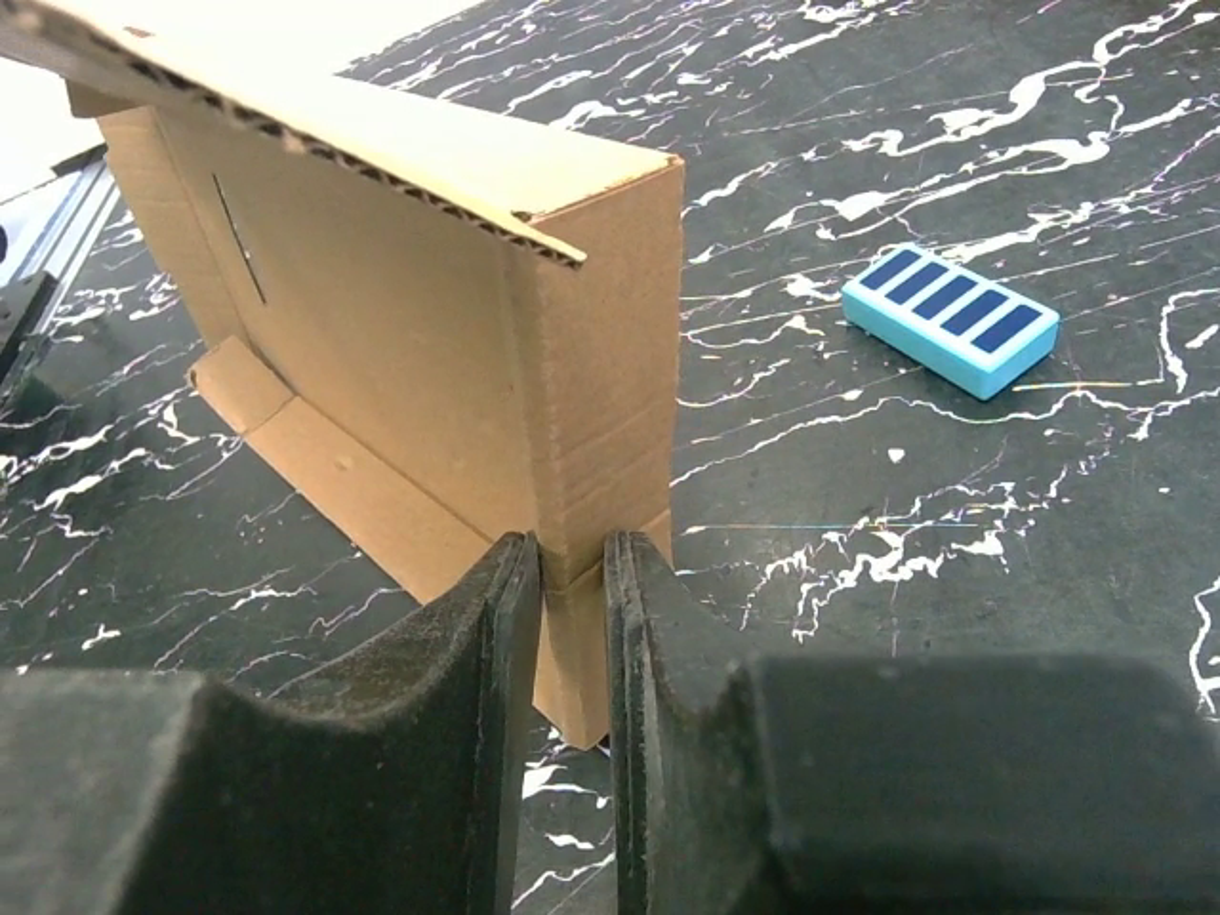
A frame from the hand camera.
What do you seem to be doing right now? I seem to be gripping a cardboard box by its edge, perhaps to move or reposition it.
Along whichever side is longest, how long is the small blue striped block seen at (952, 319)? 2.3 in.
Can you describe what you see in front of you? My two dark gripper fingers are around the edge of an open brown cardboard box, which is tilted on its side. A light blue block with dark blue stripes lies to the right on a black surface with white marble-like veins. Part of a metallic object shows at the left edge, near a very bright area.
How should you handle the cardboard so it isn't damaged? Grip it gently but firmly and move it slowly, since cardboard can crease or crush under too much pressure.
